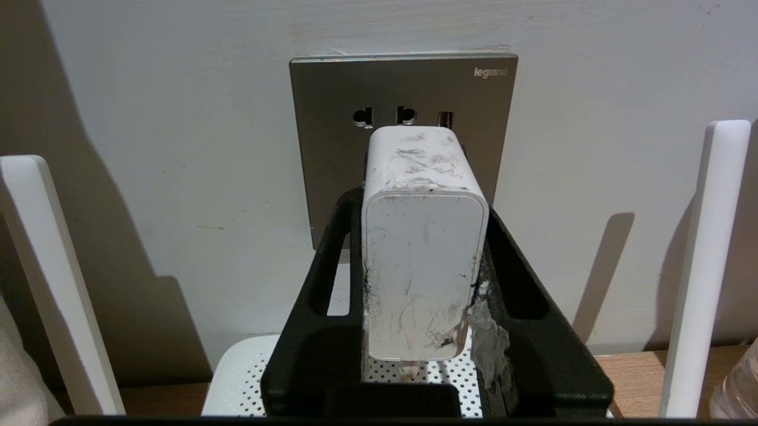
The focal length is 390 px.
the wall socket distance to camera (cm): 15.6
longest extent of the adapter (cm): 7.1
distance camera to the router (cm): 20.8
